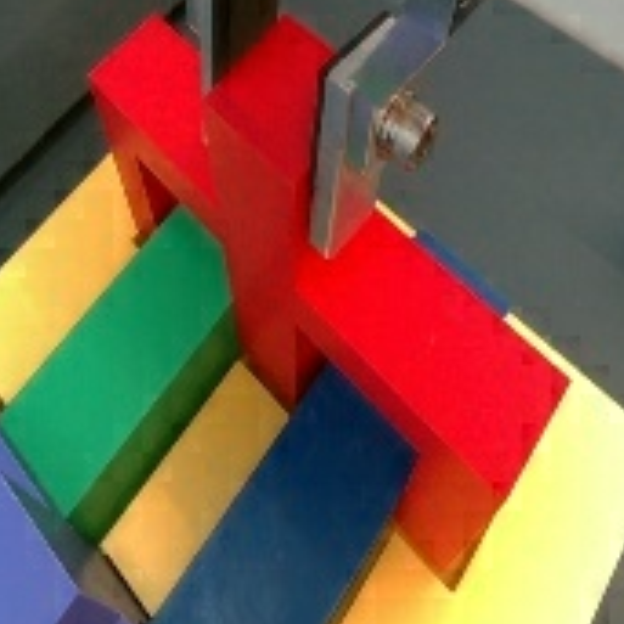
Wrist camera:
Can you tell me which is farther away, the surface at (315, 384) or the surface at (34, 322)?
Measured from the camera, the farther of the surface at (315, 384) and the surface at (34, 322) is the surface at (34, 322).

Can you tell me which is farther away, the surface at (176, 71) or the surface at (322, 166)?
Measured from the camera, the farther of the surface at (176, 71) and the surface at (322, 166) is the surface at (176, 71).

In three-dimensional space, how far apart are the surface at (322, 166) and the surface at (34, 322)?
Between the surface at (322, 166) and the surface at (34, 322), the distance is 0.152 meters.

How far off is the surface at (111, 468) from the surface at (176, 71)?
Measured point to point, the surface at (176, 71) and the surface at (111, 468) are 0.100 meters apart.

